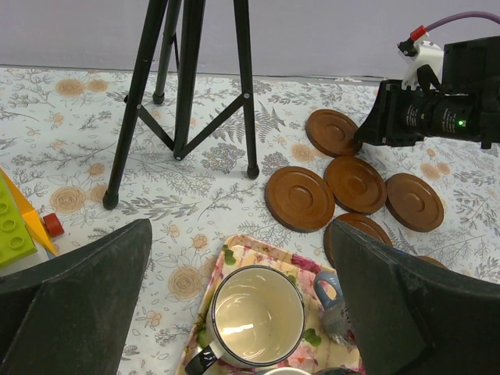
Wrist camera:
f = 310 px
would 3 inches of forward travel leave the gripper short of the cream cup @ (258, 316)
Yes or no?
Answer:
No
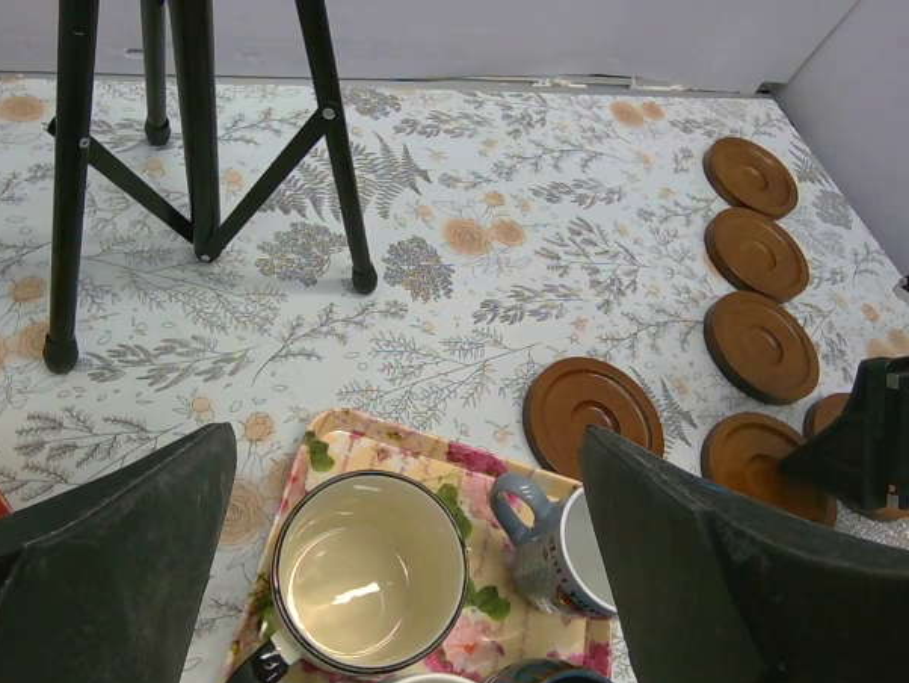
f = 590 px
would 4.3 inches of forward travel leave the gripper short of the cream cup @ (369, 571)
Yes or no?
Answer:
No
